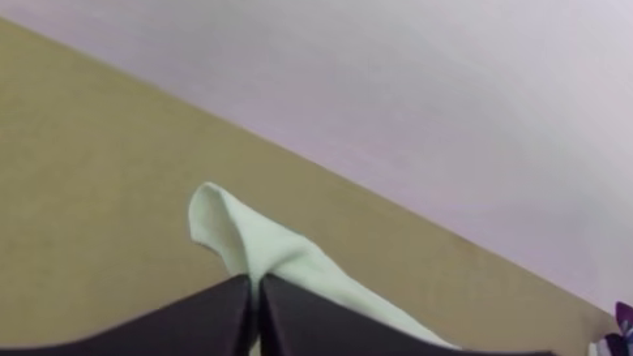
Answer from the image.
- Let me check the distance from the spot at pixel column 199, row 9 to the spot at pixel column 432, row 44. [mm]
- about 271mm
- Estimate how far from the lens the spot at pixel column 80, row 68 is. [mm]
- about 368mm
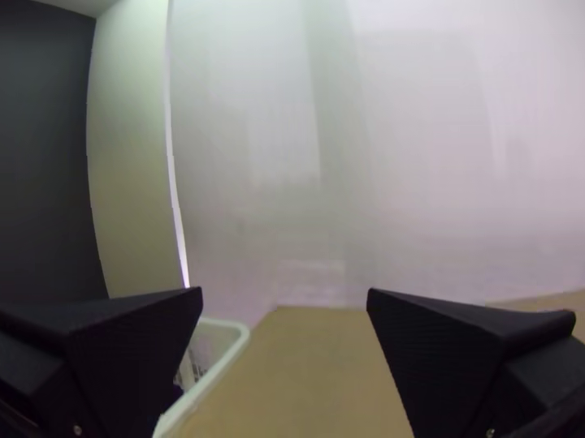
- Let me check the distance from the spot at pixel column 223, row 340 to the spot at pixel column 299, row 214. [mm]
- about 363mm
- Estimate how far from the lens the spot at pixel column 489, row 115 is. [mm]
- about 534mm
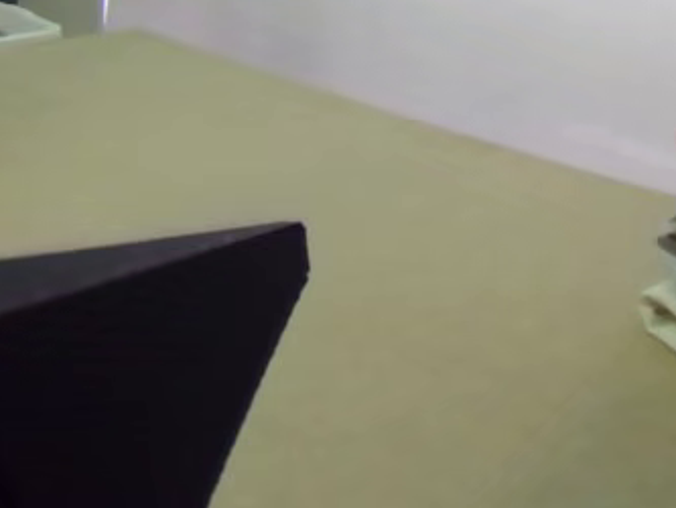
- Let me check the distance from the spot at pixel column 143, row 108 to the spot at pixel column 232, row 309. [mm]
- about 607mm
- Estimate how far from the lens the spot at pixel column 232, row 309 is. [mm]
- about 92mm
